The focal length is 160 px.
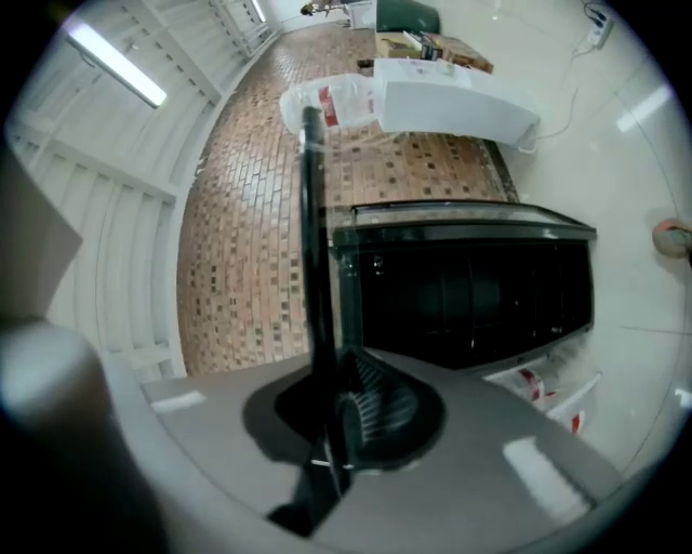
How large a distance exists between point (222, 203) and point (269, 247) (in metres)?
0.567

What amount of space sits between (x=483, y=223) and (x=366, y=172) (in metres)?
0.693

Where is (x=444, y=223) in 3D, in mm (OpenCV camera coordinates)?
(211, -105, 318)

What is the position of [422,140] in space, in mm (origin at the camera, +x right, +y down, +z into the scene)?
(448, -795, 778)

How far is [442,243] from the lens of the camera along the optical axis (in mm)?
370

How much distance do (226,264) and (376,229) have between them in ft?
3.167

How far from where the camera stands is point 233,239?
87.7 cm

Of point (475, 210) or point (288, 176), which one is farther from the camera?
point (288, 176)

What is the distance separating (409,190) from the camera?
76.7cm

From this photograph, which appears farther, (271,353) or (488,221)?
(271,353)

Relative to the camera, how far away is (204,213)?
94.1cm

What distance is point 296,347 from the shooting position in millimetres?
769

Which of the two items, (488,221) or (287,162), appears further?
(287,162)

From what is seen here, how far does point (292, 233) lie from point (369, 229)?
59.9 cm

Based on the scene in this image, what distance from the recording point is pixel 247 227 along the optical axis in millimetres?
870

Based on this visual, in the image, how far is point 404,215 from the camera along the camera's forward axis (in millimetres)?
621

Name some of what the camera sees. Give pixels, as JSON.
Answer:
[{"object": "fridge", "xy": [476, 291]}]

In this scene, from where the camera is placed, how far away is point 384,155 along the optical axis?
800 mm
